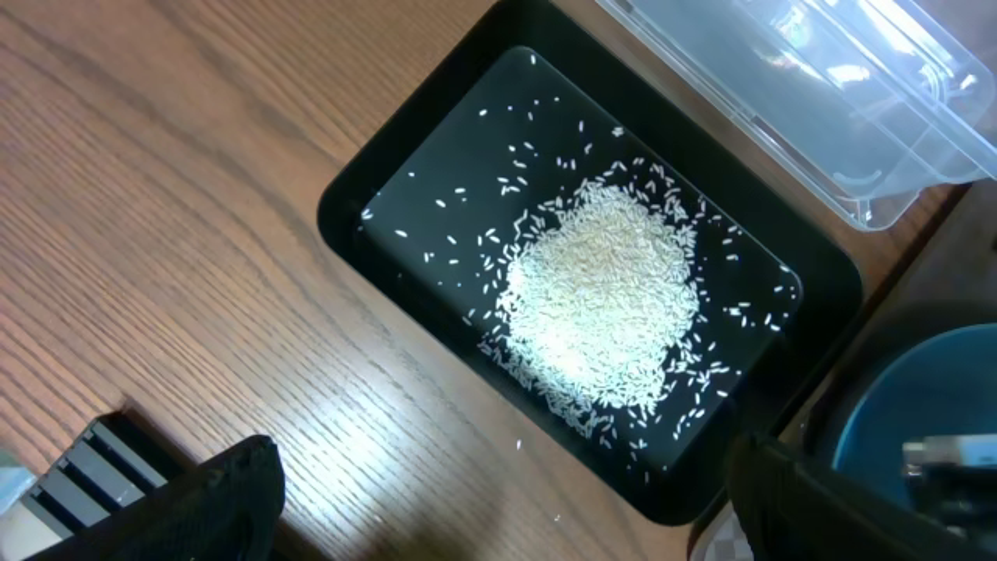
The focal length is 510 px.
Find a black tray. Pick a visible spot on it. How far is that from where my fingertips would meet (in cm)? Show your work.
Where the fingertips would meet: pixel (497, 461), depth ~ 9.5 cm
Black tray: pixel (405, 203), depth ~ 31.1 cm
Forward = object depth - fingertip depth = 31.1 - 9.5 = 21.6 cm
Right of the fingertips ~ -5.9 cm
Down from the fingertips ~ -8.2 cm
Distance = sqrt(forward**2 + right**2 + down**2) = sqrt(21.6**2 + (-5.9)**2 + (-8.2)**2) = 23.8 cm
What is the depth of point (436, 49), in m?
0.319
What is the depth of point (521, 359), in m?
0.308
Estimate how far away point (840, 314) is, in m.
0.299
